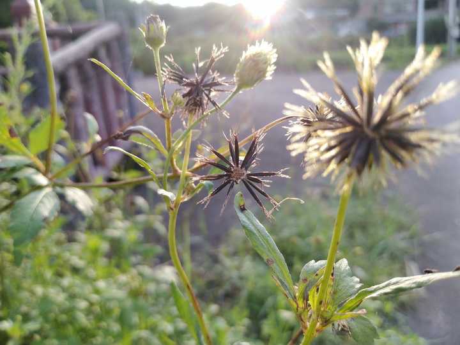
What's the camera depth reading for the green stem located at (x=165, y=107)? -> 6.6 inches.
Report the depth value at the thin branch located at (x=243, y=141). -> 7.1 inches.
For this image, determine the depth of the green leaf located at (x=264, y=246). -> 6.7 inches.
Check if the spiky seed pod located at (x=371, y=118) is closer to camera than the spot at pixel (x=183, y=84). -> Yes.
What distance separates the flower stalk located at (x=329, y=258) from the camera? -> 5.6 inches.
